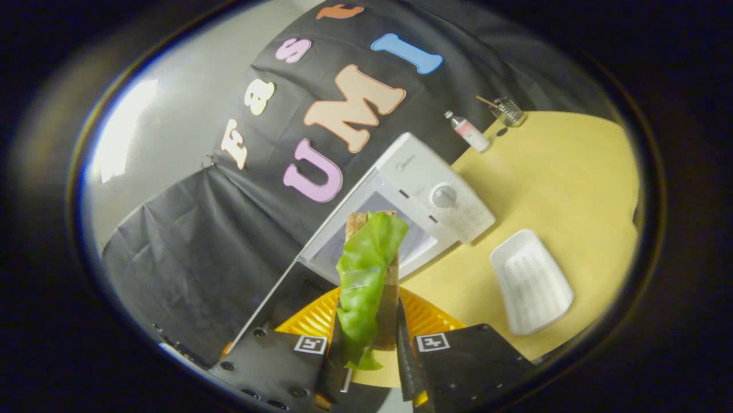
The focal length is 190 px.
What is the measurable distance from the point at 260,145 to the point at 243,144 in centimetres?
17.2

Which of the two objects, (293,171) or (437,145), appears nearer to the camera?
(437,145)

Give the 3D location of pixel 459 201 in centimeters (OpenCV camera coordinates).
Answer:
(15.2, -1.9, 27.7)

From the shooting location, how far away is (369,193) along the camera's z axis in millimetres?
318

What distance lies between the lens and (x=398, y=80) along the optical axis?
0.526m

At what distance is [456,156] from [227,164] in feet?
4.528

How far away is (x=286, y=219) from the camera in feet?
3.379

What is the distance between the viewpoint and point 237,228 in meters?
0.877

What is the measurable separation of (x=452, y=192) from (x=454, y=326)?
0.240 metres

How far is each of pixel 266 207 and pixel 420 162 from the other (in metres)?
1.043

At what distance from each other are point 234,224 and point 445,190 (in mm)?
1106

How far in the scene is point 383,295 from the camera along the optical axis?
10.3 cm

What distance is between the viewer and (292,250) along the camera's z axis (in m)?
1.021

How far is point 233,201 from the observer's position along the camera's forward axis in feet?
3.122

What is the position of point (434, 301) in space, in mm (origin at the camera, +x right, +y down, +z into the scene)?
(126, 191, 288)

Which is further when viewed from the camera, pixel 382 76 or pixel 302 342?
pixel 382 76

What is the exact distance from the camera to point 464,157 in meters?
0.641

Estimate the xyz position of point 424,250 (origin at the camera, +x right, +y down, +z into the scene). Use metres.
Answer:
(0.118, 0.093, 0.363)

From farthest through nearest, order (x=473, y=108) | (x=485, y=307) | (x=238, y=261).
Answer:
(x=238, y=261)
(x=473, y=108)
(x=485, y=307)

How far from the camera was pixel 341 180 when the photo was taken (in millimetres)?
804

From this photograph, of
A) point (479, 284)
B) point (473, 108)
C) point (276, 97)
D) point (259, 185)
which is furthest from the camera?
point (259, 185)

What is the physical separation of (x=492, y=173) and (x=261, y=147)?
1.037 meters

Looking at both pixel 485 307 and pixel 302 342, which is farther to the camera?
pixel 485 307
